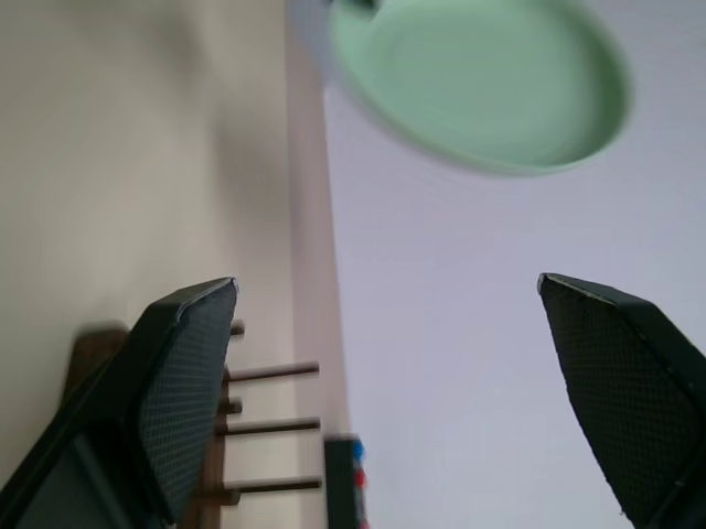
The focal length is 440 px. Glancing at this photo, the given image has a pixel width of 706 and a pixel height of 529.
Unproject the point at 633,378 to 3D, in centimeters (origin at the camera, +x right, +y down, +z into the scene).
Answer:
(4.6, 1.9, 6.8)

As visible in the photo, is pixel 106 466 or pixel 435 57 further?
pixel 435 57

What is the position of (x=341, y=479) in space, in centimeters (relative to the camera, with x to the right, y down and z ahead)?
(-0.7, 27.1, 53.6)

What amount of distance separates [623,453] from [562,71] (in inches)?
11.59

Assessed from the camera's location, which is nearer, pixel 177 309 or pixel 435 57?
pixel 177 309

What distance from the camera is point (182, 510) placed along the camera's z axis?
7.0 cm

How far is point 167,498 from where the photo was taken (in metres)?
0.07

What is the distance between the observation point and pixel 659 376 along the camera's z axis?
63 mm

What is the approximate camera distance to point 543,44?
29.6 centimetres

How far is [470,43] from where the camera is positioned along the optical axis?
0.956ft

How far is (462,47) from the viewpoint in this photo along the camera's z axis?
0.29m

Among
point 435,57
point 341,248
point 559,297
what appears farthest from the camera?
point 341,248

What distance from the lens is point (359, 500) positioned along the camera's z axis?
0.53 metres

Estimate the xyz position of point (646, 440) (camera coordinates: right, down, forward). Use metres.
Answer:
(0.046, 0.027, 0.066)

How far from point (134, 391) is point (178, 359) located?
11mm

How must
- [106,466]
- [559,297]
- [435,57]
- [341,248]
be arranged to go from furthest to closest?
[341,248]
[435,57]
[559,297]
[106,466]

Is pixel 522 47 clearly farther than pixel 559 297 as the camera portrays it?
Yes

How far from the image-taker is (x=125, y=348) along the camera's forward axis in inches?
2.56

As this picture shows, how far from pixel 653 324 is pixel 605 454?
0.083 feet

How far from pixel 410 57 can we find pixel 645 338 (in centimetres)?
26.0

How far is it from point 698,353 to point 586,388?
22 mm

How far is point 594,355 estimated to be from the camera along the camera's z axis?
0.260 feet
